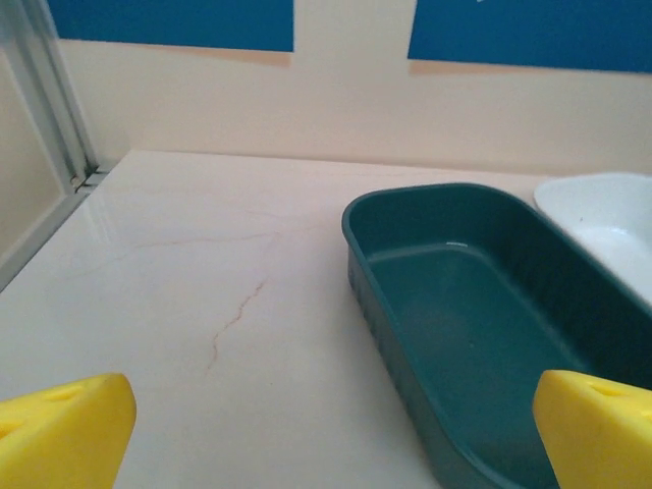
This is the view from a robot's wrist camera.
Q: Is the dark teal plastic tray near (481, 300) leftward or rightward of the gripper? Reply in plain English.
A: Easy: right.
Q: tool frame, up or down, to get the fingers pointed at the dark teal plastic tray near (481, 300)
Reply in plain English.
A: Move the gripper down.
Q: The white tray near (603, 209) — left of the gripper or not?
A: No.
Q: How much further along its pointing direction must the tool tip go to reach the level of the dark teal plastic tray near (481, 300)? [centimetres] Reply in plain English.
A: 20.9 centimeters forward.
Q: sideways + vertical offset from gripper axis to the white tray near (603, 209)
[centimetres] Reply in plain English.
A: Move the gripper 27.6 centimeters right and 7.0 centimeters down.
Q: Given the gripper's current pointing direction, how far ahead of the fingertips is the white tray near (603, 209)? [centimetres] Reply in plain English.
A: Estimated 30.9 centimeters.
